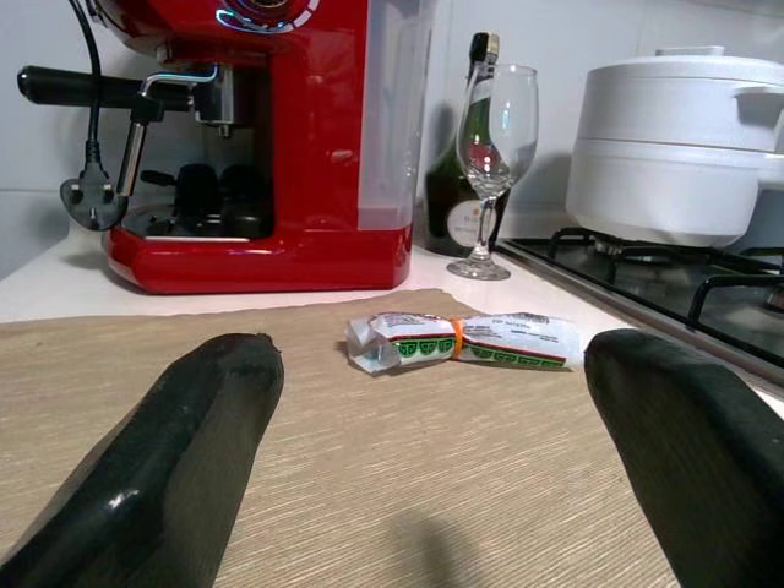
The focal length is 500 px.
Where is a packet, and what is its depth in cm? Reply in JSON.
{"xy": [385, 342], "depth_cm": 27.1}
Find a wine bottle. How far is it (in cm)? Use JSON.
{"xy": [450, 196], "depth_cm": 54.9}
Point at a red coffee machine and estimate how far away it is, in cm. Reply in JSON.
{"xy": [322, 76], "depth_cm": 36.2}
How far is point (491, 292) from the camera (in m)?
0.463
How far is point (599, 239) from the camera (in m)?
0.562
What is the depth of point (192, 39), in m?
0.342
